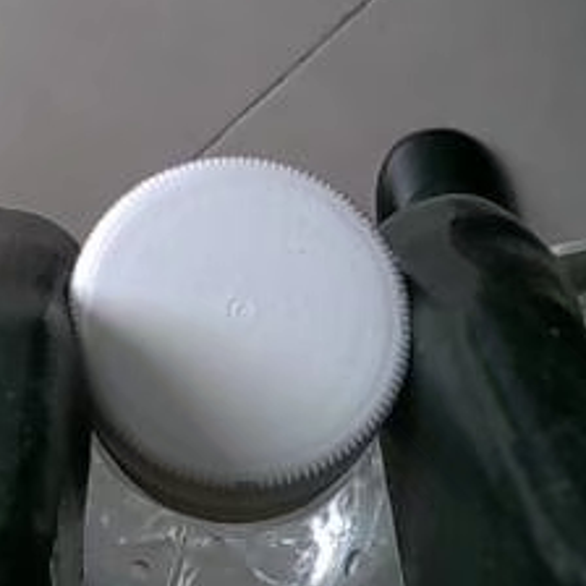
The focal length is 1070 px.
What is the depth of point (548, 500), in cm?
6.2
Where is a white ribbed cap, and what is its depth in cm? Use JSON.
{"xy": [236, 296], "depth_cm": 8.2}
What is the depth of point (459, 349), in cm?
7.5
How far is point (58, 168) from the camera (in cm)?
65.0
